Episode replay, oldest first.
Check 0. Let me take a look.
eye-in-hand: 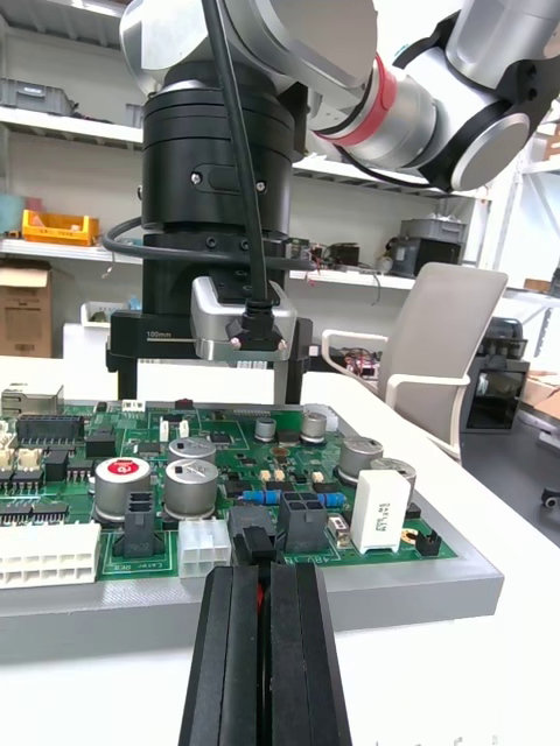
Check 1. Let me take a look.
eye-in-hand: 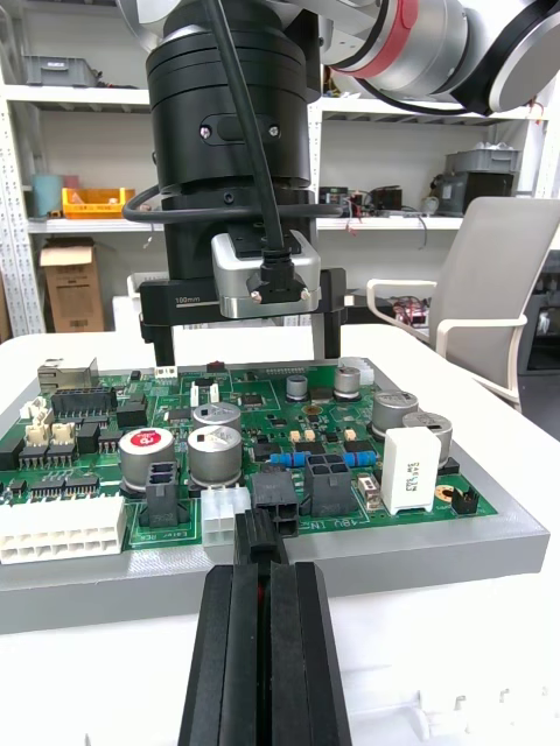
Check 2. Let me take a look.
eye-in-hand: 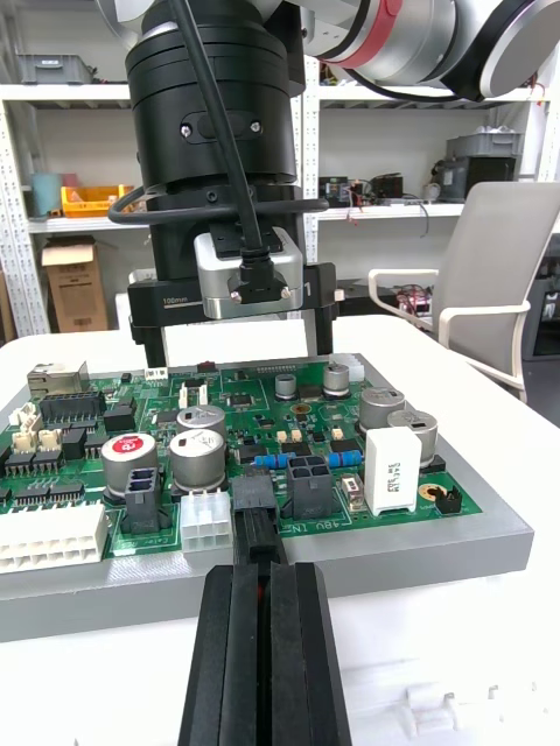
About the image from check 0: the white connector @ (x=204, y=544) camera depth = 0.139 metres.
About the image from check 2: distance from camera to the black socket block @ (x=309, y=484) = 0.148 metres.
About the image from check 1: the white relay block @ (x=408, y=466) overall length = 0.028 metres.
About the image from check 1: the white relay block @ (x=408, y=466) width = 0.018 metres.
